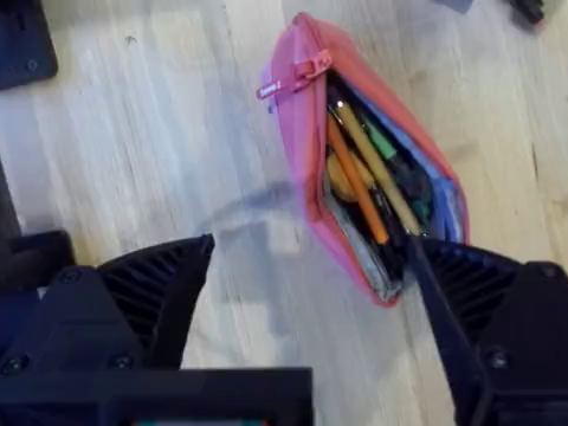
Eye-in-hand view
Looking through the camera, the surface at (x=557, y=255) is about 14.2 inches away.
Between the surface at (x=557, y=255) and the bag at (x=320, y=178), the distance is 9.1 inches.
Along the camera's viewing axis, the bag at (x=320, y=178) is 11.5 inches out.
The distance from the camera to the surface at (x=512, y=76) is 13.7 inches.
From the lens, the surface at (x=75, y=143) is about 15.1 inches away.
